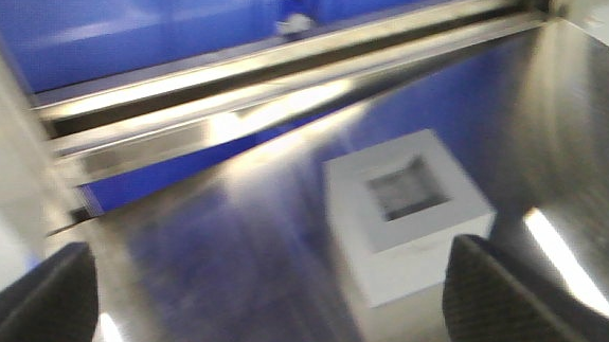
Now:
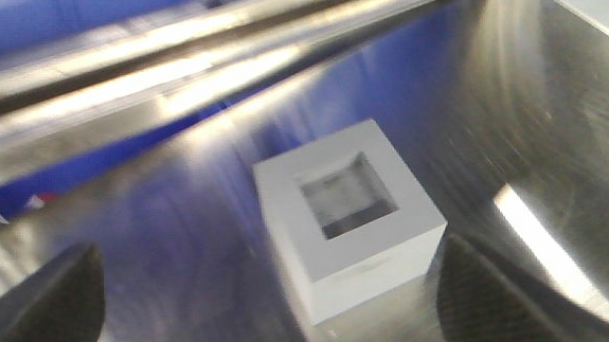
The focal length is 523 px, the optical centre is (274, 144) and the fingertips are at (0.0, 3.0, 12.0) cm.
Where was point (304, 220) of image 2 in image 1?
[367, 205]
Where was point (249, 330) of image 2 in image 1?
[310, 309]
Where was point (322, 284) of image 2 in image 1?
[382, 257]
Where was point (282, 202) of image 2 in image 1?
[348, 192]
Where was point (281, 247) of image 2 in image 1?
[342, 234]
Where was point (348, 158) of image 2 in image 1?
[408, 159]
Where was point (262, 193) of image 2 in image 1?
[330, 186]
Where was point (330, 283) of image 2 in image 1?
[389, 257]
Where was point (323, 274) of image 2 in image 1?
[383, 247]
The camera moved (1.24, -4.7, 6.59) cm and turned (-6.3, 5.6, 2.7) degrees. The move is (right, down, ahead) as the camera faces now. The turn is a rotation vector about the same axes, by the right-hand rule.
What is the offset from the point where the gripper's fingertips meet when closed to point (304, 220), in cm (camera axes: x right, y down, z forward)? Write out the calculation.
In image 1: (367, 205)
Lens distortion: small
Corrected for the turn = (367, 205) rotated by (6.3, -5.6, -2.7) degrees = (316, 144)
Parallax in y = 144 − 220 = -76 px
Pixels from centre = 144 − 144 = 0 px
Depth = (focal length × move down − pixels from centre × move ahead) / parallax = (523 × (-4.7) − 0 × 6.59) / (-76) = (-2458.1 − 0) / (-76) = -2458.1 / (-76) = 32.3 cm
Right of the camera = (x − centre x) × depth / focal length = (304 − 274) × 32.3 / 523 = 1.9 cm
Down from the camera = (y − centre y) × depth / focal length = (220 − 144) × 32.3 / 523 = 4.7 cm
Offset = (right, down, depth) − fingertips = (1.9, 4.7, 32.3) − (0.0, 3.0, 12.0) = (1.9, 1.7, 20.3) cm
Would closing now pinch that exact spot? no
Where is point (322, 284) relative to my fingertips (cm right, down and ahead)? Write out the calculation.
In image 1: (382, 257)
Lens distortion: small
Corrected for the turn = (382, 257) rotated by (6.3, -5.6, -2.7) degrees = (332, 193)
Parallax in y = 193 − 284 = -91 px
Pixels from centre = 193 − 144 = 49 px
Depth = (focal length × move down − pixels from centre × move ahead) / parallax = (523 × (-4.7) − 49 × 6.59) / (-91) = (-2458.1 − 322.91) / (-91) = -2781.01 / (-91) = 30.6 cm
Right of the camera = (x − centre x) × depth / focal length = (322 − 274) × 30.6 / 523 = 2.8 cm
Down from the camera = (y − centre y) × depth / focal length = (284 − 144) × 30.6 / 523 = 8.2 cm
Offset = (right, down, depth) − fingertips = (2.8, 8.2, 30.6) − (0.0, 3.0, 12.0) = (2.8, 5.2, 18.6) cm
Would closing now pinch that exact spot? no
